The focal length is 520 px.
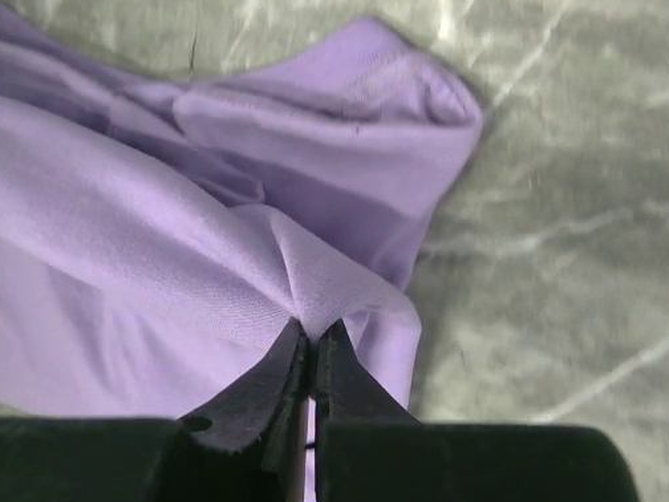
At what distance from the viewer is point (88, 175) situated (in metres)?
0.18

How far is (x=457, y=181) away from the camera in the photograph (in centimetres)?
17.9

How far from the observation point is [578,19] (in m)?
0.15

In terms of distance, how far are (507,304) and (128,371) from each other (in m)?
0.18

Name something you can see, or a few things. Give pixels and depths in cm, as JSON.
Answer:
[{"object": "cloth", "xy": [100, 239], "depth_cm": 17.1}]

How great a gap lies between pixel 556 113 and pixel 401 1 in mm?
58

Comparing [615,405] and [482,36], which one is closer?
[482,36]

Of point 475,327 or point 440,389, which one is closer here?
point 475,327

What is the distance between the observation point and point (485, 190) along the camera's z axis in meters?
0.18

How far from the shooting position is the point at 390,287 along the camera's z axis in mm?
165

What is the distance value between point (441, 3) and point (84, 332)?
0.21m

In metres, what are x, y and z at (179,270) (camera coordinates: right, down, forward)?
(-0.047, 0.006, 0.160)

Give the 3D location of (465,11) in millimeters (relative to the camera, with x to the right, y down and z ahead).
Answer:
(39, -71, 156)

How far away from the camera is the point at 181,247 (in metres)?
0.16

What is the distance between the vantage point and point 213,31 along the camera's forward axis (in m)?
0.19

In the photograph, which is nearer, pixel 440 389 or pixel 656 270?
pixel 656 270

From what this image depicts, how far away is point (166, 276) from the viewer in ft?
0.53

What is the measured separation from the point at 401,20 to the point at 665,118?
83 mm
